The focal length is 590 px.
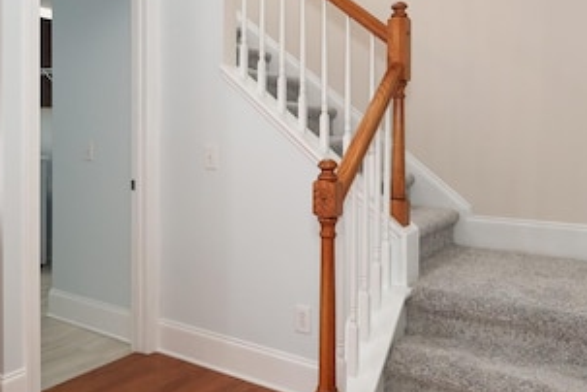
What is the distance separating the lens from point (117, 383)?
9.45 ft

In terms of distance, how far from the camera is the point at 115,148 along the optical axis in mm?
3343

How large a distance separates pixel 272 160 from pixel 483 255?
4.10 feet

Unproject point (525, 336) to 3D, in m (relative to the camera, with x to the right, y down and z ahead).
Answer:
(0.83, 0.51, 2.48)

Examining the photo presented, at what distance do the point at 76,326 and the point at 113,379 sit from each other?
2.74ft

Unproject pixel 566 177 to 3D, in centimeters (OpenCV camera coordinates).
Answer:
(138, -12, 342)

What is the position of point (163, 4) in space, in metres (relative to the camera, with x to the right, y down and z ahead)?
(-0.71, -1.05, 3.11)

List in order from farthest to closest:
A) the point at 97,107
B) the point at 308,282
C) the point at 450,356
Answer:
the point at 97,107, the point at 308,282, the point at 450,356

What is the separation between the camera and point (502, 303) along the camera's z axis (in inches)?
99.1

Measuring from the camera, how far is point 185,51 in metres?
3.07

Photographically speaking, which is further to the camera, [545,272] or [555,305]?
[545,272]

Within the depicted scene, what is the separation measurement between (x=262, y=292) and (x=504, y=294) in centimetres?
105

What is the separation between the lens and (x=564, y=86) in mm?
3355

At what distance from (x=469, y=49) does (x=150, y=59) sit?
1.80 meters

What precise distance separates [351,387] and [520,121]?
1.92 meters

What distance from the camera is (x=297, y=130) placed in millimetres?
2830

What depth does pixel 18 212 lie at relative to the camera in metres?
2.42

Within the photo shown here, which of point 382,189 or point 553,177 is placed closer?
point 382,189

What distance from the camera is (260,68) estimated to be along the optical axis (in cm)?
291

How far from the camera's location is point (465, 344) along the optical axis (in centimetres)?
256

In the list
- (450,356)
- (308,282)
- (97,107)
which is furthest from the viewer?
(97,107)

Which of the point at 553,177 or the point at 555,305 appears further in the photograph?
the point at 553,177

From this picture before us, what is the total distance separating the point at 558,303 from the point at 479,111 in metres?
1.37
